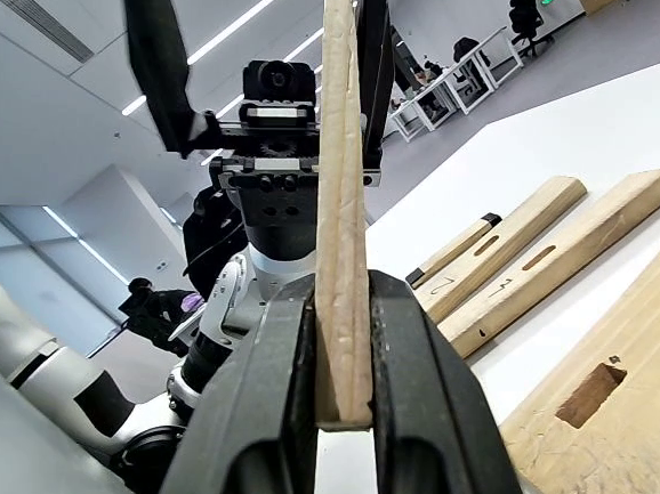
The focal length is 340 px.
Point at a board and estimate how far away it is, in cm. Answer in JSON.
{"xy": [638, 194], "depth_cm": 25.1}
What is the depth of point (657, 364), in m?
0.15
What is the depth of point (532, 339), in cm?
24.8
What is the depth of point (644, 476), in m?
0.12
